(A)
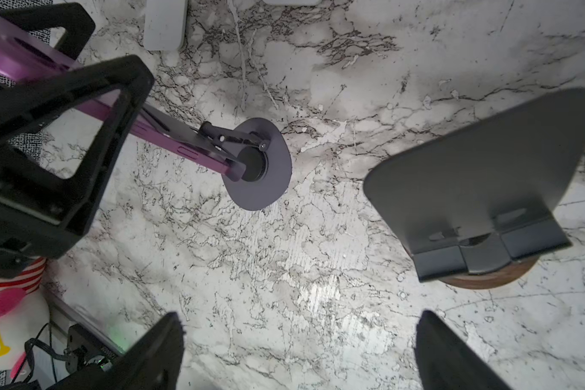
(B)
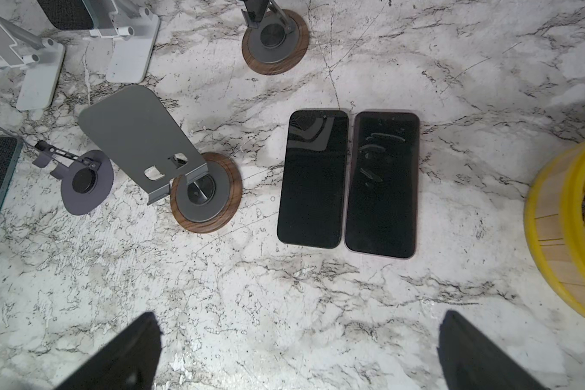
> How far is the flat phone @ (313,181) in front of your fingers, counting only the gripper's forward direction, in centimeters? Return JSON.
{"result_cm": 22.5}
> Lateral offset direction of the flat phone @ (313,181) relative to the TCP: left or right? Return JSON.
{"result": "right"}
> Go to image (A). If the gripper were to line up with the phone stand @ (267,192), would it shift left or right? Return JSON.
{"result": "left"}
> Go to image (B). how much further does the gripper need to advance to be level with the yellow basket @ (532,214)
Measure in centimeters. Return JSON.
{"result_cm": 15.9}
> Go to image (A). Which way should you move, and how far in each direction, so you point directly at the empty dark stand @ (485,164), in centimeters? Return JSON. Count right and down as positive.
{"right_cm": 6.0, "down_cm": -4.7}
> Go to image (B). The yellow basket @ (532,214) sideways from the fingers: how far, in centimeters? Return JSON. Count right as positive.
{"right_cm": 21.5}
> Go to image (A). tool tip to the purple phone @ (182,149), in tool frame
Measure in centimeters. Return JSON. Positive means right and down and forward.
{"right_cm": -7.6, "down_cm": -1.6, "forward_cm": 10.9}
